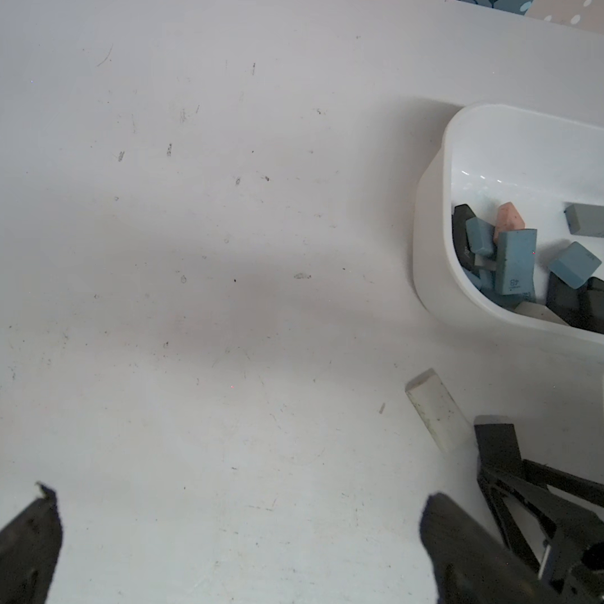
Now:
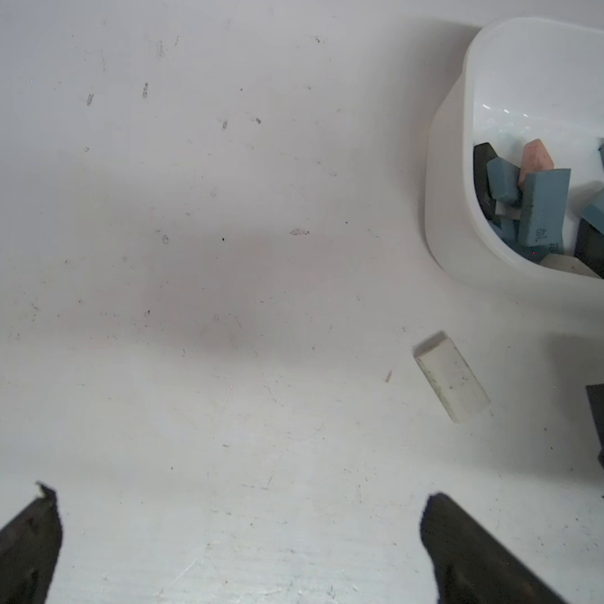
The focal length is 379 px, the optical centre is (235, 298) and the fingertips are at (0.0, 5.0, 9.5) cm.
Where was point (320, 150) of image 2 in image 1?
[321, 205]
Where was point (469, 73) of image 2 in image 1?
[448, 146]
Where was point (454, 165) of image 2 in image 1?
[435, 222]
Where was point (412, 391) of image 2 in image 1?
[403, 423]
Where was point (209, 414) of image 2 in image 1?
[219, 438]
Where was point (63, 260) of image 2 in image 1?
[92, 294]
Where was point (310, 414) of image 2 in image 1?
[312, 441]
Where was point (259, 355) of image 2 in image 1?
[265, 385]
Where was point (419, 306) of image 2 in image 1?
[409, 345]
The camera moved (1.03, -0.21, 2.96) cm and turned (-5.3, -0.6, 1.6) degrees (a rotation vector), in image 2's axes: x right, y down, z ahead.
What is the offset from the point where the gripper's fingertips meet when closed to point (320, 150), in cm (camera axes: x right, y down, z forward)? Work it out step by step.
Match in image 1: (321, 205)
Lens distortion: small, but non-square pixels can throw off triangulation
Depth by eye ≈ 27.7 cm
Right of the camera ≈ 6.2 cm
Down from the camera ≈ -10.1 cm
Offset = (right, down, depth) − fingertips = (6.2, -10.1, 27.7) − (0.0, 5.0, 9.5) = (6.2, -15.1, 18.2) cm
Is that point where the fingertips would close? no
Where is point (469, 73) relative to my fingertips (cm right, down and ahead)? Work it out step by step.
Match in image 1: (448, 146)
Lens distortion: small
Corrected for the turn = (448, 146) rotated by (5.3, 0.6, -1.6) degrees = (458, 96)
Shift in y = 96 − 73 = 23 px
Pixels from centre = 96 − 298 = -202 px
Depth = (focal length × move down − pixels from centre × move ahead) / shift = (379 × (-0.21) − (-202) × 2.96) / 23 = (-79.59 − (-597.92)) / 23 = 518.33 / 23 = 22.5 cm
Right of the camera ≈ 13.9 cm
Down from the camera ≈ -12.5 cm
Offset = (right, down, depth) − fingertips = (13.9, -12.5, 22.5) − (0.0, 5.0, 9.5) = (13.9, -17.5, 13.0) cm
Is that point where the fingertips would close? no
